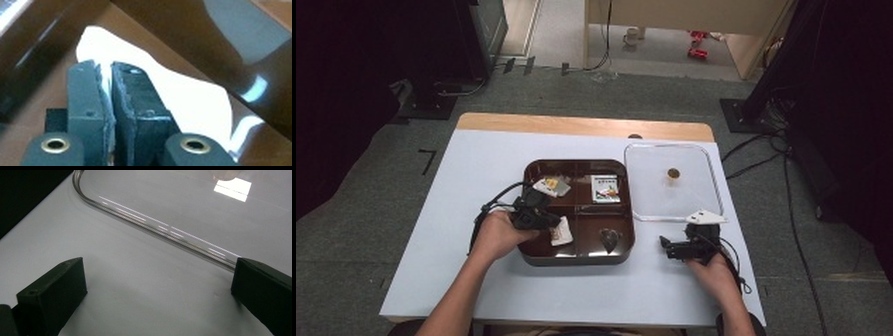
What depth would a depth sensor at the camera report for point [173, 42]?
~14.6 centimetres

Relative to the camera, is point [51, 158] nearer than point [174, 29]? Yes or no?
Yes

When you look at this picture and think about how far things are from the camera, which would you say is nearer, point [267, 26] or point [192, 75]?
Point [267, 26]

